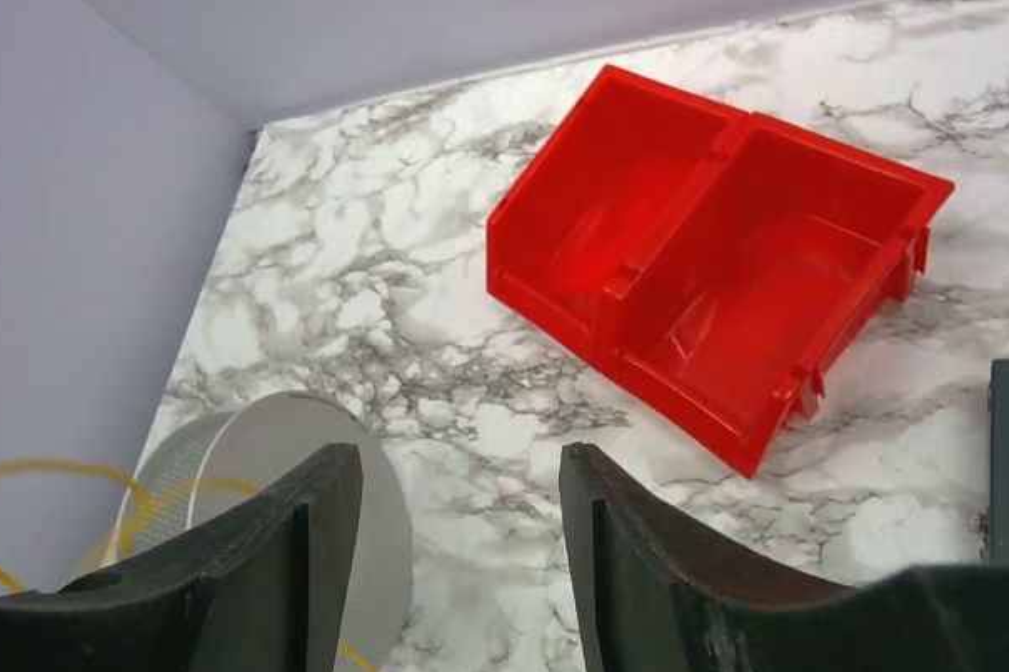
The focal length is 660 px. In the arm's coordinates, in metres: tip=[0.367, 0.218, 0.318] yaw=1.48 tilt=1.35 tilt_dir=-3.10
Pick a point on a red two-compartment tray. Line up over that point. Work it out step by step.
Red two-compartment tray: at (702, 245)
Spot straight below the gripper: (729, 597)
Error right in the image ≈ 0.028 m, after correcting for the viewing angle (in raw pixels, the point is left of the landing spot)
Error up in the image ≈ 0.209 m
Image right, in the arm's axes = (cos(yaw), sin(yaw)) = (cos(1.48), sin(1.48)) = (0.091, 0.996)
Image up, in the arm's axes = (-sin(yaw), cos(yaw)) = (-0.996, 0.091)
Move = error right * image right + error up * image up = 0.028 * (0.091, 0.996) + 0.209 * (-0.996, 0.091) = (-0.206, 0.047) m
Goal = tip + move = (0.367, 0.218) + (-0.206, 0.047) = (0.161, 0.265) m
Length of the move = sqrt((-0.206)^2 + 0.047^2) = 0.211 m
Lined up to begin with (within 0.02 m)? 0.211 >= 0.02, so no
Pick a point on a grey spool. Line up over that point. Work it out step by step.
Grey spool: at (254, 446)
Spot straight below the gripper: (729, 597)
Error right in the image ≈ -0.229 m
Error up in the image ≈ 0.086 m
Image right, in the arm's axes = (cos(yaw), sin(yaw)) = (cos(1.48), sin(1.48)) = (0.091, 0.996)
Image up, in the arm's axes = (-sin(yaw), cos(yaw)) = (-0.996, 0.091)
Move = error right * image right + error up * image up = -0.229 * (0.091, 0.996) + 0.086 * (-0.996, 0.091) = (-0.106, -0.220) m
Goal = tip + move = (0.367, 0.218) + (-0.106, -0.220) = (0.261, -0.002) m
Length of the move = sqrt((-0.106)^2 + (-0.220)^2) = 0.244 m
Lined up to begin with (within 0.02 m)? 0.244 >= 0.02, so no
